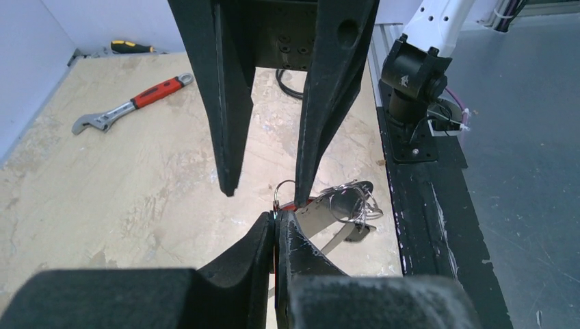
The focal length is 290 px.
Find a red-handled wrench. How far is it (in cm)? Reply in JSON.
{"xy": [101, 120], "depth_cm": 57.6}
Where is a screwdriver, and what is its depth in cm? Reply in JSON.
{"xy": [124, 47], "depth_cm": 74.1}
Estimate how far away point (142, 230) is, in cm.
45.0
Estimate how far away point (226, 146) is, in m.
0.131
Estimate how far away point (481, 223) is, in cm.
40.8
